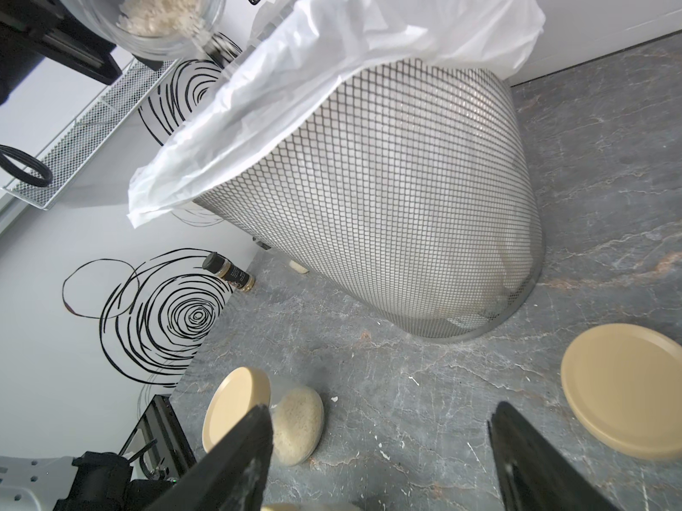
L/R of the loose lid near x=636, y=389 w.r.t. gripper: Right
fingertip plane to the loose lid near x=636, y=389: 7.7 centimeters
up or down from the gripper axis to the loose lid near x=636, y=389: Down
